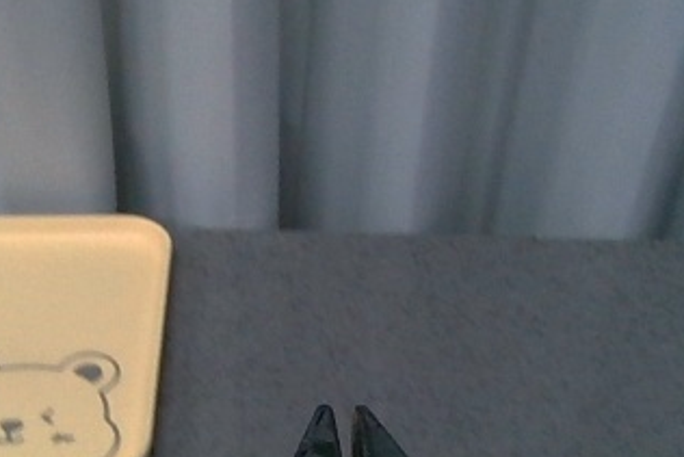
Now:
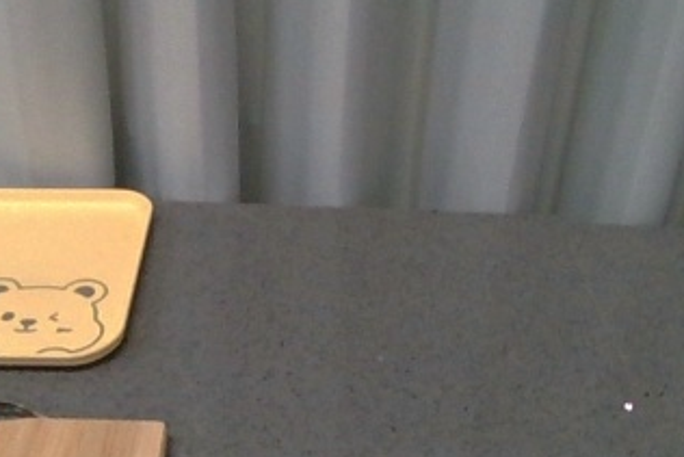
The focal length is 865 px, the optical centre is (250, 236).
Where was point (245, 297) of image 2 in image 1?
[308, 376]
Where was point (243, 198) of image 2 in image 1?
[283, 221]
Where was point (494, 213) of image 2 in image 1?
[611, 240]
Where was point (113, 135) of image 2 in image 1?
[114, 148]
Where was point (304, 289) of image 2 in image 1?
[385, 360]
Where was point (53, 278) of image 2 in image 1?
[43, 352]
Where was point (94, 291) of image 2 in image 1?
[101, 372]
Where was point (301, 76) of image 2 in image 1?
[363, 67]
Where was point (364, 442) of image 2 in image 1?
out of view
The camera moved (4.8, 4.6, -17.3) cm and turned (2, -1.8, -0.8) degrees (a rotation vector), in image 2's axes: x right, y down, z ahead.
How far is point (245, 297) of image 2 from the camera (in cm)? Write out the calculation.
Same point in image 1: (308, 376)
Lens distortion: small
Corrected for the turn = (308, 376) rotated by (-2, 1.8, 0.8) degrees = (334, 409)
Disparity in y = 409 - 297 = 112 px
Pixels from centre = 409 - 236 = 173 px
Depth = (focal length × move down - pixels from centre × move ahead) / disparity = (865 × 4.6 - 173 × (-17.3)) / 112 = (3979 - (-2992.9)) / 112 = 6971.9 / 112 = 62.2 cm
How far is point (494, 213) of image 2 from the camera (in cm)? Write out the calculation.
Same point in image 1: (611, 240)
Lens distortion: small
Corrected for the turn = (611, 240) rotated by (-2, 1.8, 0.8) degrees = (643, 276)
Disparity in x = 643 - 494 = 149 px
Pixels from centre = 643 - 250 = 393 px
Depth = (focal length × move right - pixels from centre × move ahead) / disparity = (865 × 4.8 - 393 × (-17.3)) / 149 = (4152 - (-6798.9)) / 149 = 10950.9 / 149 = 73.5 cm
